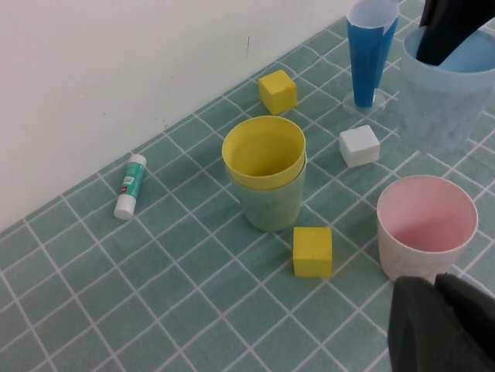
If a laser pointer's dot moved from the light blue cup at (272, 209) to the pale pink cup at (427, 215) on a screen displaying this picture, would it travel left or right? right
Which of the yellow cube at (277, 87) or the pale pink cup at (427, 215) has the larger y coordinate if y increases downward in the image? the pale pink cup
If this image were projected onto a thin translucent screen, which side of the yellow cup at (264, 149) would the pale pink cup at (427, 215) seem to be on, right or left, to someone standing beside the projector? right
